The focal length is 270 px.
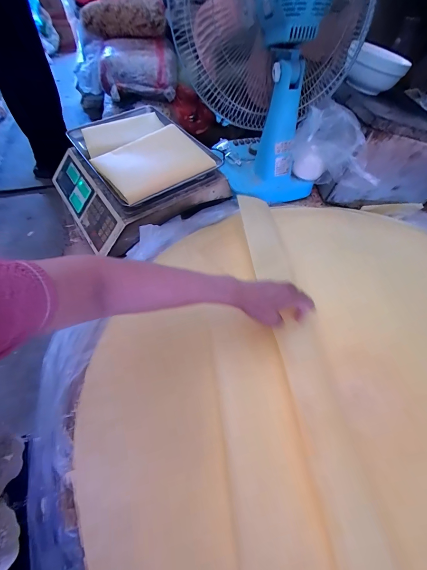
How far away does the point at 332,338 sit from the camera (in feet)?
1.481

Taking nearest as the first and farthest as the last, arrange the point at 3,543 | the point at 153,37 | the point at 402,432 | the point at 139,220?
the point at 3,543
the point at 402,432
the point at 139,220
the point at 153,37

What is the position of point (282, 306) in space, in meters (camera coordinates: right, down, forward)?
(0.105, 0.032, 0.409)

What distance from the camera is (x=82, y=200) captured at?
2.019 feet

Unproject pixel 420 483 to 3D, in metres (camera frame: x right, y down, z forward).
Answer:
(0.265, 0.254, 0.346)

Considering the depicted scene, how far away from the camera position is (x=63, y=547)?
34.4cm

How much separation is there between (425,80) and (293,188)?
96.2 centimetres

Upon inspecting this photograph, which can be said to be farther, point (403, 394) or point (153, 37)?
point (153, 37)

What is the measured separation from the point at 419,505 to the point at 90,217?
2.349ft

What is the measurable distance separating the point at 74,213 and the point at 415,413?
0.746 metres

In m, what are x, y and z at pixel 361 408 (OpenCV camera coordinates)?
(0.218, 0.182, 0.395)

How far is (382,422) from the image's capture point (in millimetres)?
385

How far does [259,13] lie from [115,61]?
1062 millimetres

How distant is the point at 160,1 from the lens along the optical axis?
3.828 ft

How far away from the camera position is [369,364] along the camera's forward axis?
435 mm

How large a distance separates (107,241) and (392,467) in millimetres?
579

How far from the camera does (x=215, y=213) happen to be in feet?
2.055

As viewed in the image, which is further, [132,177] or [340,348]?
[132,177]

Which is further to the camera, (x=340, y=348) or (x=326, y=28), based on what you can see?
(x=326, y=28)

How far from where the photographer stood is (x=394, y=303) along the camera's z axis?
0.537m

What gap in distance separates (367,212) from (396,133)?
0.557 feet

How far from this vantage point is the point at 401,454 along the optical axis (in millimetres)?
363

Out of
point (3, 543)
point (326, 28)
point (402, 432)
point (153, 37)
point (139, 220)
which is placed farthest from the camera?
point (153, 37)
